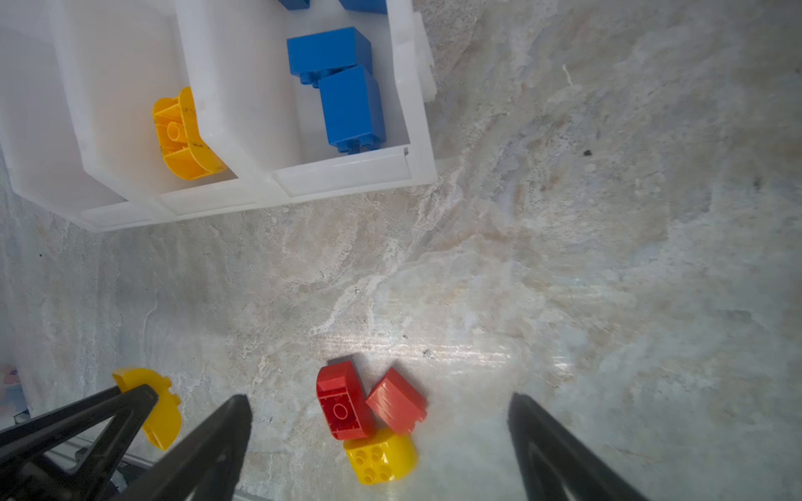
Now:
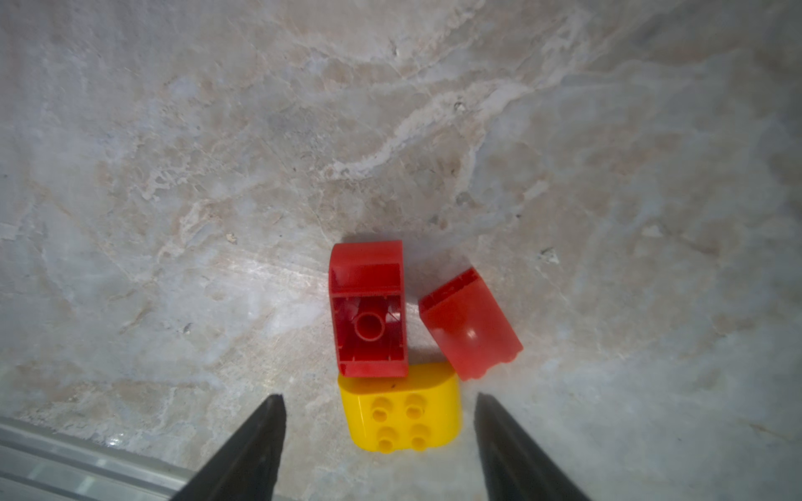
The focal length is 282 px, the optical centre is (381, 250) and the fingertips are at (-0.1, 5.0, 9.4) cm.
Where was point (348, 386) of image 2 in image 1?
[346, 445]
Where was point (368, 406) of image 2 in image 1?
[354, 456]
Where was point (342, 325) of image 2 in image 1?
[328, 412]
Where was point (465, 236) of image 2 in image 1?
[382, 351]
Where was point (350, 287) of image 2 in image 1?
[326, 391]
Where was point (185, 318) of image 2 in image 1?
[269, 414]
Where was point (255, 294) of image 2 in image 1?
[296, 397]
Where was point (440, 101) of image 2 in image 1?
[348, 290]
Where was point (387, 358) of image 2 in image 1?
[352, 427]
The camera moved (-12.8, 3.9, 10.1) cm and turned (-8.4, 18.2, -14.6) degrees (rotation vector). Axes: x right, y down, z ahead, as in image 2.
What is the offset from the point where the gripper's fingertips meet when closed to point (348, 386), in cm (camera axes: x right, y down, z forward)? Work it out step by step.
In image 1: (346, 445)
Lens distortion: small
With the camera's turn undone = (346, 445) rotated by (8.4, -18.2, 14.6) degrees = (209, 382)
Disparity in x = 209 − 348 = -139 px
Pixels from centre = 209 − 381 = -172 px
Depth = (focal length × move right − pixels from centre × move ahead) ÷ disparity = (282 × (-12.8) − (-172) × 10.1) ÷ (-139) = (-3609.6 − (-1737.2)) ÷ (-139) = -1872.4 ÷ (-139) = 13.5 cm
Right of the camera ≈ -1.6 cm
Down from the camera ≈ 6.1 cm
Offset = (right, down, depth) − fingertips = (-1.6, 6.1, 13.5) − (-0.1, 5.0, 9.4) = (-1.5, 1.1, 4.1) cm
Is that point where the fingertips would close? no
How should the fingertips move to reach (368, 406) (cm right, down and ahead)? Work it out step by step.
In image 1: (354, 456)
Lens distortion: small
With the camera's turn undone = (354, 456) rotated by (8.4, -18.2, 14.6) degrees = (216, 392)
Disparity in x = 216 − 368 = -152 px
Pixels from centre = 216 − 381 = -165 px
Depth = (focal length × move right − pixels from centre × move ahead) ÷ disparity = (282 × (-12.8) − (-165) × 10.1) ÷ (-152) = (-3609.6 − (-1666.5)) ÷ (-152) = -1943.1 ÷ (-152) = 12.8 cm
Right of the camera ≈ -0.6 cm
Down from the camera ≈ 6.6 cm
Offset = (right, down, depth) − fingertips = (-0.6, 6.6, 12.8) − (-0.1, 5.0, 9.4) = (-0.5, 1.6, 3.4) cm
Is that point where the fingertips would close? no
